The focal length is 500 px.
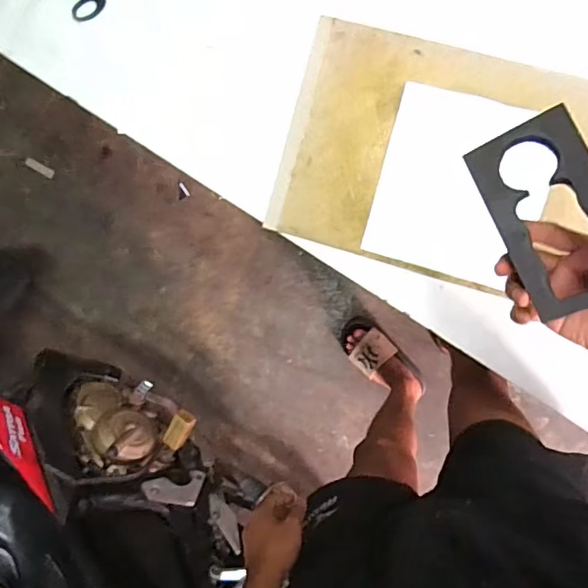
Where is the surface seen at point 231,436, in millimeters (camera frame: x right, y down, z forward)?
(-180, 410, 1470)

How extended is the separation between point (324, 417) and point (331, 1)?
1077 millimetres

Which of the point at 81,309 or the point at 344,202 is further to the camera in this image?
the point at 81,309

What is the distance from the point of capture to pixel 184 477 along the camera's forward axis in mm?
1141

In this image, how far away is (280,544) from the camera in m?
0.599

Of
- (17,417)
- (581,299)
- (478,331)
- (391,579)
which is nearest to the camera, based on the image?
(581,299)

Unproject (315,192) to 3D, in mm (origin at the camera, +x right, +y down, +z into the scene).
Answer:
(30, -137, 665)

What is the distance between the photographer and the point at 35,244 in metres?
1.439

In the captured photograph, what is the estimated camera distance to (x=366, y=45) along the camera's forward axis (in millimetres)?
628

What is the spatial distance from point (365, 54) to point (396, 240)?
0.801ft

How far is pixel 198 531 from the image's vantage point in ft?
3.589

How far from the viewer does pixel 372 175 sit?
0.648m

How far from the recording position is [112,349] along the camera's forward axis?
147.0 cm

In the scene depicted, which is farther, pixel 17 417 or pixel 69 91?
pixel 17 417

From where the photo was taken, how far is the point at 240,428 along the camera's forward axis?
57.83 inches

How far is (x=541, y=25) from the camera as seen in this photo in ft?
2.024

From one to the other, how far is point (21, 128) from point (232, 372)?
0.904 meters

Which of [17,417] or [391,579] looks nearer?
[391,579]

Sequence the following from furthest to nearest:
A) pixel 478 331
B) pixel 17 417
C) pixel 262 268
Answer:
1. pixel 262 268
2. pixel 17 417
3. pixel 478 331

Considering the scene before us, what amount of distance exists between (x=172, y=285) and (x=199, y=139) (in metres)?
0.783

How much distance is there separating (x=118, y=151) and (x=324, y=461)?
1056mm

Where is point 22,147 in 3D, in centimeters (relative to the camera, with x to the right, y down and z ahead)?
(-76.7, -41.8, 142.6)

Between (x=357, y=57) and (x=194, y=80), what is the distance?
224 mm
